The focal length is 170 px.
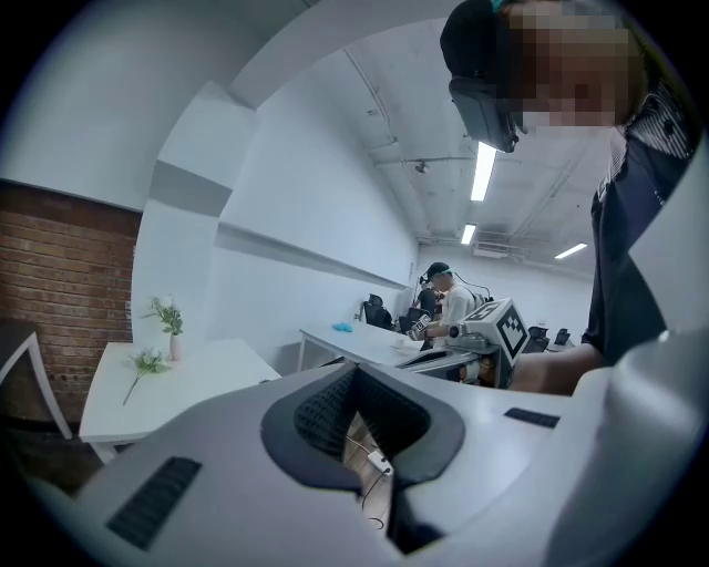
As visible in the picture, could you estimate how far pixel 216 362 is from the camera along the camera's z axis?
649 millimetres

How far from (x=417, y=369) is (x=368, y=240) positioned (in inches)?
91.38

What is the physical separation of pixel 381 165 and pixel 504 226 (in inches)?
142.52

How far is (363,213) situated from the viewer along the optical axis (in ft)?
7.080

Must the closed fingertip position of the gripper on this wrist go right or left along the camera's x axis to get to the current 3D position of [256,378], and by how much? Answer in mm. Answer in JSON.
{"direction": "left", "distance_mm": 454}

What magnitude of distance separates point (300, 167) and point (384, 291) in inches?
114.86

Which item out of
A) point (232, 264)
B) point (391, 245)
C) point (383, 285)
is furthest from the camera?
point (383, 285)

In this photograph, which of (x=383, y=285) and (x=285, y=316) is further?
(x=383, y=285)

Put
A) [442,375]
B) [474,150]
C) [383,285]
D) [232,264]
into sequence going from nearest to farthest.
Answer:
[442,375] < [232,264] < [474,150] < [383,285]

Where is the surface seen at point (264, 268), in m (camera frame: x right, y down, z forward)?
(-0.730, -0.111, 1.277)

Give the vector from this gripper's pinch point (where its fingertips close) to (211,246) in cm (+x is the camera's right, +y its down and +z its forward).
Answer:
(-80.5, -25.4, 65.4)

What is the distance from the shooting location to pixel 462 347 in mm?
186

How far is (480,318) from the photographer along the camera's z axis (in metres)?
0.183

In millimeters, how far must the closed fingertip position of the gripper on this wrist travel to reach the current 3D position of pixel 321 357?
2173

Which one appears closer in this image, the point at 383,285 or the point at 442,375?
the point at 442,375

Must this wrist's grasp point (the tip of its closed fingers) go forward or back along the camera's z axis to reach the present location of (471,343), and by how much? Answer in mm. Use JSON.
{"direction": "forward", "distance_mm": 65}

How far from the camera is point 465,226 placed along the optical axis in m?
3.136

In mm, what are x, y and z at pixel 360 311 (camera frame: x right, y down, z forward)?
(124, 513, 2854)

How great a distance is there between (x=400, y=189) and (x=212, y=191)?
9.952ft

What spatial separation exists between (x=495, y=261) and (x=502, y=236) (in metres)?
0.881

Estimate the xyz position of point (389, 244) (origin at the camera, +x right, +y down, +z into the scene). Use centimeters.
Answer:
(67.8, -71.7, 307.8)

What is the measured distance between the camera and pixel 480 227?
3.743 metres

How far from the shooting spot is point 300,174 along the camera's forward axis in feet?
3.999

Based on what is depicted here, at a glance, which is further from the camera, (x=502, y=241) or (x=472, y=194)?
(x=502, y=241)

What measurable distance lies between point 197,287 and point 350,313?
2083 millimetres

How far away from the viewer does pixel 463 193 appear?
270.7 cm

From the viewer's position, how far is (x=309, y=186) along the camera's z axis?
4.353 feet
